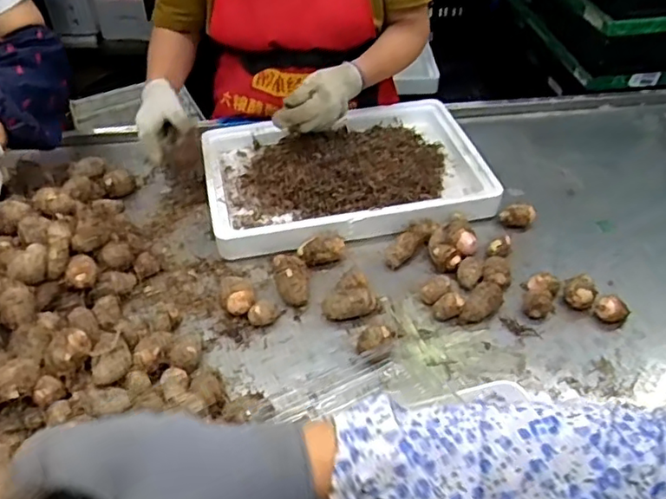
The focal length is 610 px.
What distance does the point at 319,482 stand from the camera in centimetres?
29.3

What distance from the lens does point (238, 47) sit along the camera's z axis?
1080 mm

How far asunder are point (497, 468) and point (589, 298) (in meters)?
0.561

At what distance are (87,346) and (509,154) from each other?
862mm

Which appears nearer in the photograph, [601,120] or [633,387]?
[633,387]

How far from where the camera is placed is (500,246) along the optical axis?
0.884 m

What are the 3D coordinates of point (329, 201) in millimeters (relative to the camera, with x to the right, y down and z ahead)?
(-6, -76, 969)

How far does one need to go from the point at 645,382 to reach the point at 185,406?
1.783ft

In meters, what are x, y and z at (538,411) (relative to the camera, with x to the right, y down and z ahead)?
(0.111, 0.088, 0.334)

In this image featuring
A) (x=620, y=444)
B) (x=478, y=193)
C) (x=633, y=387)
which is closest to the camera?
(x=620, y=444)

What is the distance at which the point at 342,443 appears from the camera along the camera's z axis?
301 millimetres

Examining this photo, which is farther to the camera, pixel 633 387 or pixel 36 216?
pixel 36 216

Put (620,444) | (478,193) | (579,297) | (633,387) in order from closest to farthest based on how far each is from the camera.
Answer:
(620,444), (633,387), (579,297), (478,193)

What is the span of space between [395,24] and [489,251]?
18.15 inches

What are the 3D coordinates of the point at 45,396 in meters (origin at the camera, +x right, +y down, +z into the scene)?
(-0.333, 0.170, 0.701)

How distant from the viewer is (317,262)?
90.3cm

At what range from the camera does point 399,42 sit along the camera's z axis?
3.635 feet

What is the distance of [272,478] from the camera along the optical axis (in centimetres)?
28.9

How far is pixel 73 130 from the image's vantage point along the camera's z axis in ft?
5.728

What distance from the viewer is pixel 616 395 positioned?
0.732 metres

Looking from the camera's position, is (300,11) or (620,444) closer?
(620,444)

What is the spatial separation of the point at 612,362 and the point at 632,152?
1.550 feet

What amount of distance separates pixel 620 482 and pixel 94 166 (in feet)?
3.038
